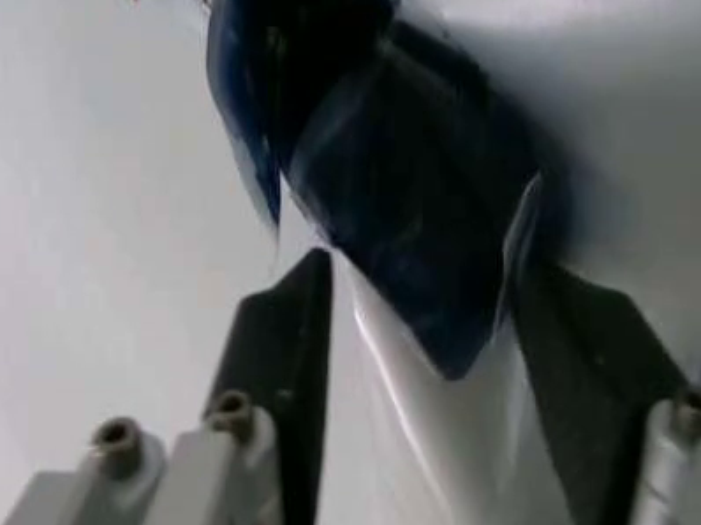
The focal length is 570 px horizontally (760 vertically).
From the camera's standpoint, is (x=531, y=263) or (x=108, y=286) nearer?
(x=531, y=263)

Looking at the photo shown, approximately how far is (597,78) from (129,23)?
0.515 feet

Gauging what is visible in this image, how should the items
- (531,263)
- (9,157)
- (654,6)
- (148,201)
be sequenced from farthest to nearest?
1. (9,157)
2. (148,201)
3. (531,263)
4. (654,6)

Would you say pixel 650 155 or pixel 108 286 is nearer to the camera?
pixel 650 155

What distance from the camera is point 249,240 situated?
7.70 inches

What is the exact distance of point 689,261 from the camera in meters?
0.11

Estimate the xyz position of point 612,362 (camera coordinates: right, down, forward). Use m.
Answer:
(0.043, 0.012, 0.092)

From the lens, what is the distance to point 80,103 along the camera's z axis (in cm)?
23.1

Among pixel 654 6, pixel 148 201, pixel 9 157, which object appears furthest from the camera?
pixel 9 157

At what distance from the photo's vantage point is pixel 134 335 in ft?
0.86

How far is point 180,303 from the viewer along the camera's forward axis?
232 mm

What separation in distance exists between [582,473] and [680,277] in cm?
3.8

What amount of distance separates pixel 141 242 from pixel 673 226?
194 millimetres

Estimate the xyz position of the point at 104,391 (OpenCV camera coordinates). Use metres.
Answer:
(-0.128, 0.050, 0.298)

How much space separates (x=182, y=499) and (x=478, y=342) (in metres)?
0.07

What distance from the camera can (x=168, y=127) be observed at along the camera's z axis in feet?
0.67

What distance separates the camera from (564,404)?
0.10 m

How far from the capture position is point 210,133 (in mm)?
191

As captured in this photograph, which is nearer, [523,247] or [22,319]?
[523,247]

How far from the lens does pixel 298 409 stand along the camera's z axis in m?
0.09

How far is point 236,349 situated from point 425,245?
39 millimetres

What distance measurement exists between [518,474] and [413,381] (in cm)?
3.1

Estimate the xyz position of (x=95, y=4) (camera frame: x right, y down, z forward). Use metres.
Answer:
(-0.091, -0.069, 0.206)
